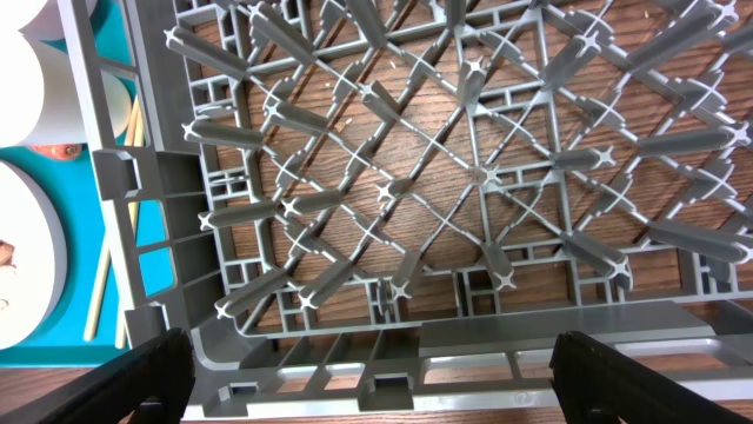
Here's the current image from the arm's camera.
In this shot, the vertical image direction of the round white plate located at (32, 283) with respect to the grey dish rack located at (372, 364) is up.
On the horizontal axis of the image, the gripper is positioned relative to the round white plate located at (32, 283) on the right.
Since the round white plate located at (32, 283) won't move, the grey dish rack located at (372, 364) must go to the left in the image to meet it.
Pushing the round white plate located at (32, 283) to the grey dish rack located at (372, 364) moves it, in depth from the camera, closer
